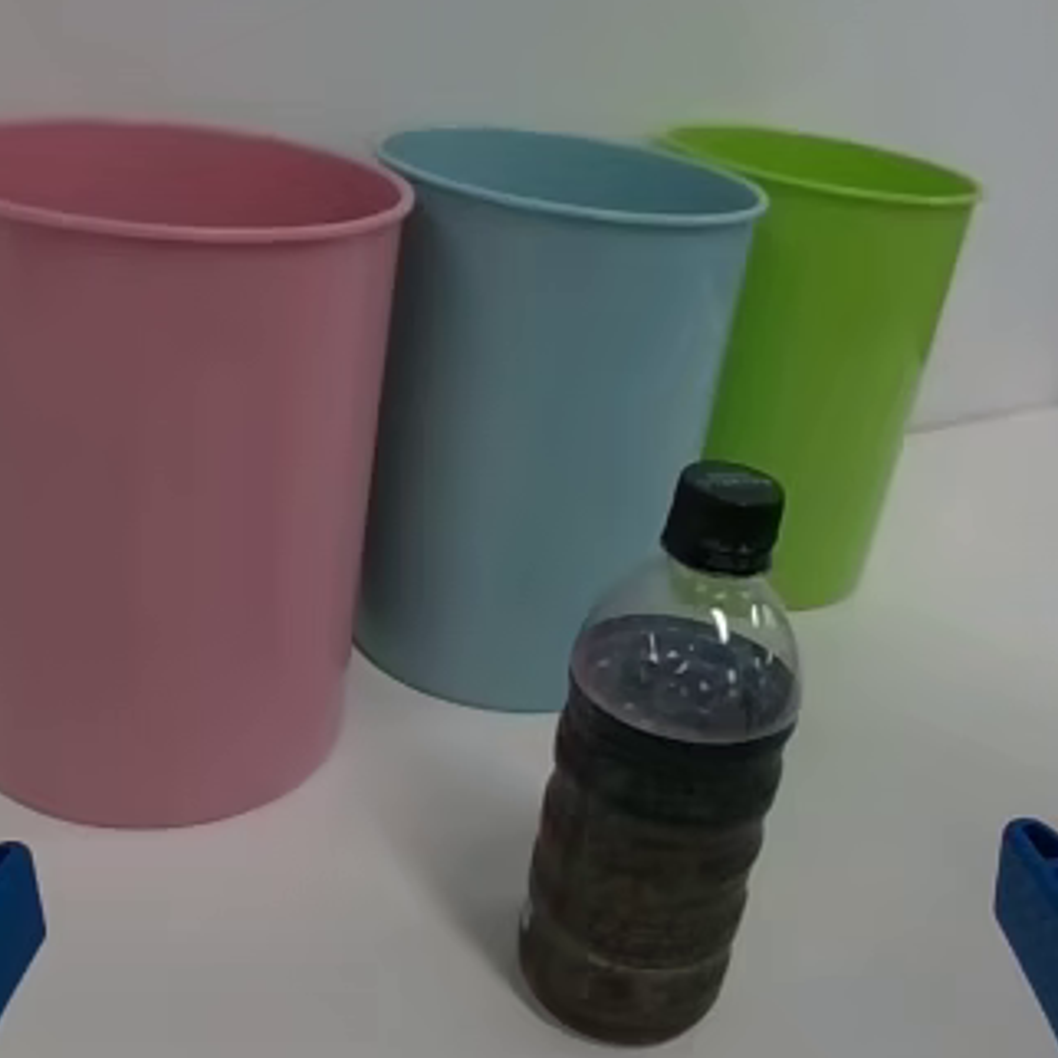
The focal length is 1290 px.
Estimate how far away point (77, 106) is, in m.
0.501
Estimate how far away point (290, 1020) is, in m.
0.390
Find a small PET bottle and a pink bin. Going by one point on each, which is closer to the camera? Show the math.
Small PET bottle: at (658, 757), depth: about 35.6 cm
Pink bin: at (162, 448), depth: about 39.3 cm
Comparison: 35.6 < 39.3
Closer: small PET bottle
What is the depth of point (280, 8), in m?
0.531
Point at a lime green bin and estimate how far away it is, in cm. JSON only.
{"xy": [836, 333], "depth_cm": 60.2}
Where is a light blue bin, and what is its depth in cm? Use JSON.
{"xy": [560, 402], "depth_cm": 49.2}
